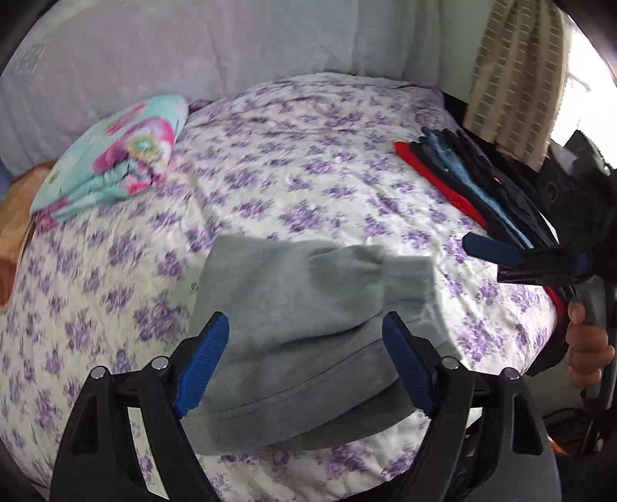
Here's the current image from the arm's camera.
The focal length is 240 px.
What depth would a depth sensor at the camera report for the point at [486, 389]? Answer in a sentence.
In camera coordinates, the point at [486, 389] has a depth of 5.5cm.
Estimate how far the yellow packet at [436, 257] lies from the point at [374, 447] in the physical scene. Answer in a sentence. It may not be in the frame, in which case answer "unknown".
unknown
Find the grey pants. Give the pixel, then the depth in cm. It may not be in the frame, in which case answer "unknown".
[309, 309], 18.2cm
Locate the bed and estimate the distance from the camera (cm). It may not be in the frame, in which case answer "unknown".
[309, 162], 50.6cm
